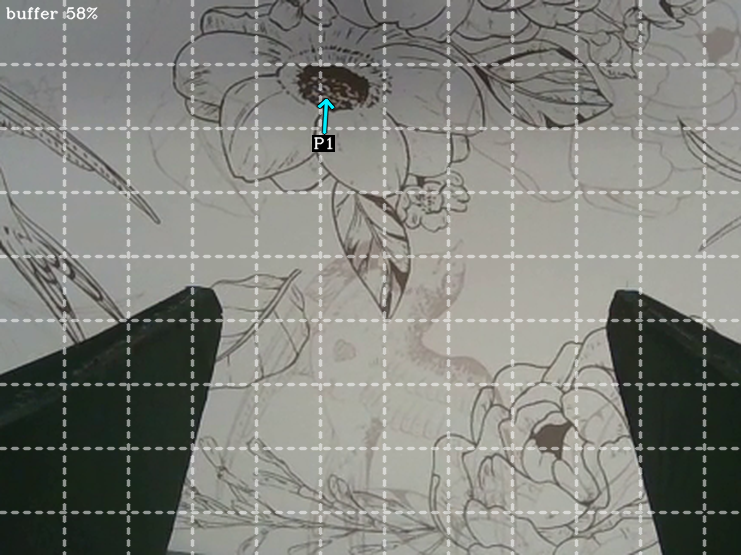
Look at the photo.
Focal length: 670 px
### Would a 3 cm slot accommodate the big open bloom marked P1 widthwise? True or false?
False

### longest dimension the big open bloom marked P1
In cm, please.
10.0 cm

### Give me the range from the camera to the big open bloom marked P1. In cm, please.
21.9 cm

